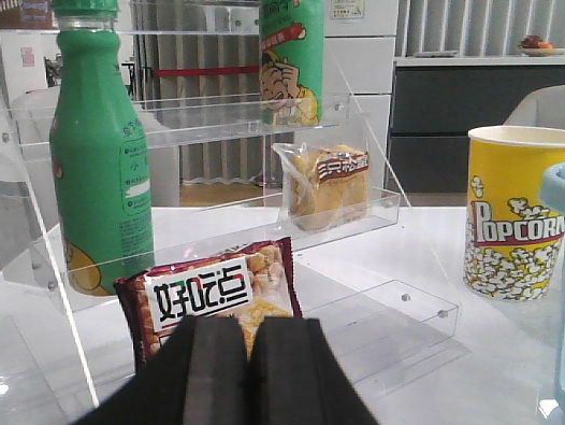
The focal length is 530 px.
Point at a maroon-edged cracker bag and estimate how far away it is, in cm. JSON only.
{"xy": [213, 296], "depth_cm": 37.2}
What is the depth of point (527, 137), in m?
0.60
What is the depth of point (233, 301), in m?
0.38
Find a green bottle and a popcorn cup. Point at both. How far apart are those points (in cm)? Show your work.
Green bottle: pixel (100, 161), depth ≈ 35.3 cm
Popcorn cup: pixel (513, 210), depth ≈ 54.5 cm
Offset across the image ≈ 37.1 cm
Depth offset = 54.5 - 35.3 = 19.2 cm
Straight-line distance = √(offset across the image² + depth offset²) = √(37.1² + 19.2²) = 41.8 cm
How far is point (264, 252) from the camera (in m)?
0.40
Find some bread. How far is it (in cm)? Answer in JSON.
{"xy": [328, 185], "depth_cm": 48.1}
